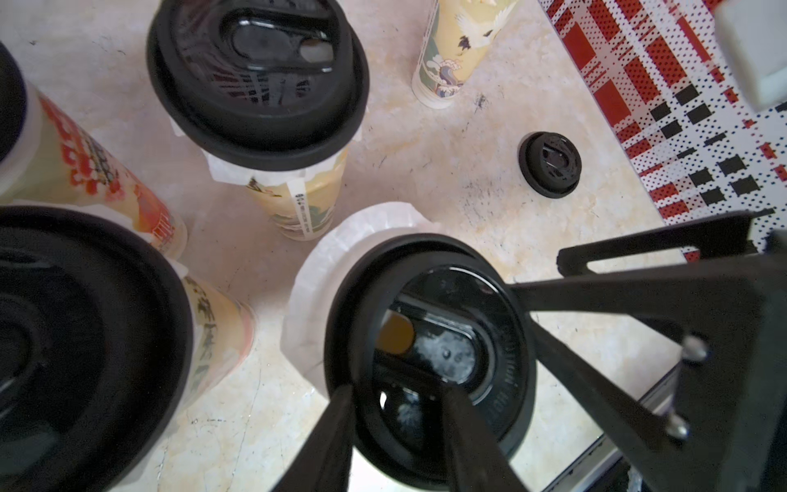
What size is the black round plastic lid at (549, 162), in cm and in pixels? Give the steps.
Actual span ≈ 8.9 cm
Edges: (530, 136), (571, 191)
Span in pixels = √((571 − 530)² + (191 − 136)²) = 69 px
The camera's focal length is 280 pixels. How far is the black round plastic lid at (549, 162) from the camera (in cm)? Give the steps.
Distance = focal length × actual span / span in pixels = 280 × 8.9 / 69 = 36.1 cm
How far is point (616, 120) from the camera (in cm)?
49.0
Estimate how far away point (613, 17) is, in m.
0.445
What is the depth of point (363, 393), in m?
0.089
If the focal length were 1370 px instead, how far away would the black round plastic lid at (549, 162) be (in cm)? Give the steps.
Distance = focal length × actual span / span in pixels = 1370 × 8.9 / 69 = 176.7 cm
